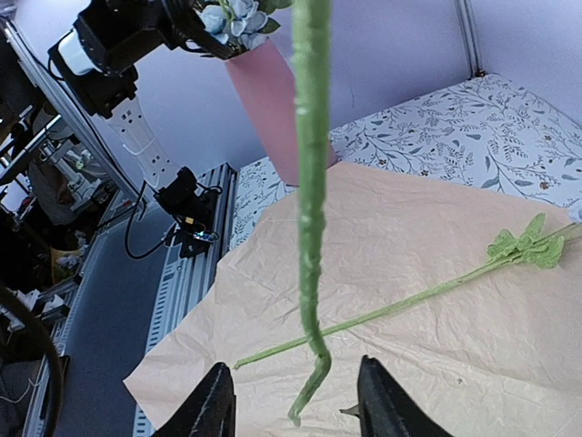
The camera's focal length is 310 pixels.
Does the green leaf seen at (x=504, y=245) have to move left or right to be centred horizontally in the picture?
(1) left
(2) right
1
To keep away from the paper seen at (x=486, y=355), should the gripper head left or head right?
(1) left
(2) right
1
